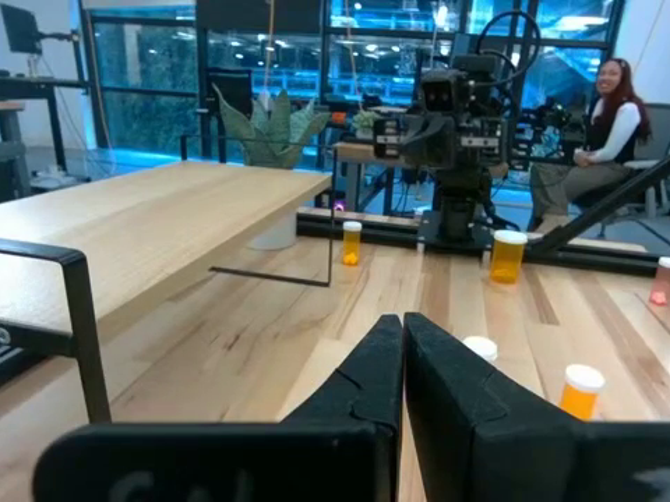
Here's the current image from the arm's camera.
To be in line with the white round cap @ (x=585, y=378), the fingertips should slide 0.153 m to the right.
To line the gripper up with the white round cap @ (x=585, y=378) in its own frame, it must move 0.139 m down.
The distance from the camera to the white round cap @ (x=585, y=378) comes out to 0.325 m.
